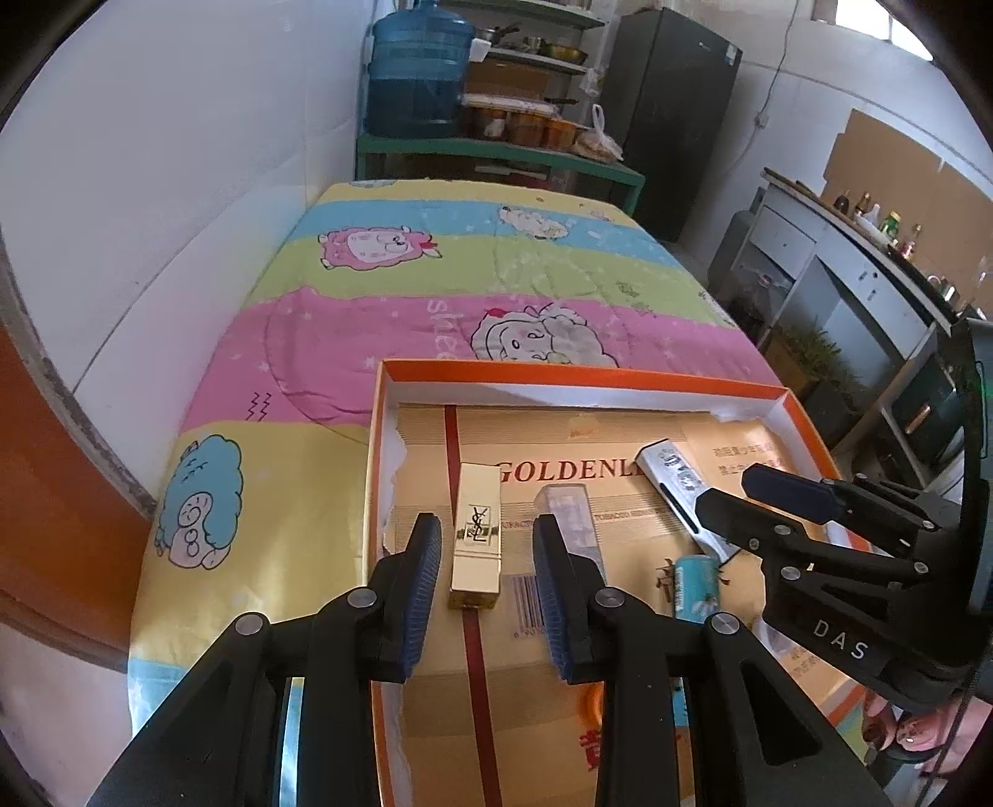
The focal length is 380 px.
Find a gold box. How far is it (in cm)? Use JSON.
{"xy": [477, 511], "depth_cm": 14.9}
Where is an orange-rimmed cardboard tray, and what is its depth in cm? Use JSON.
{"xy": [484, 724], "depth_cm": 11.1}
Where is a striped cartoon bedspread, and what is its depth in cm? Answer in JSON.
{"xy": [426, 267], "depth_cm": 31.1}
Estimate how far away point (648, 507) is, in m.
0.183
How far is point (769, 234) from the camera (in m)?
1.026
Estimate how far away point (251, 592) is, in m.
0.127
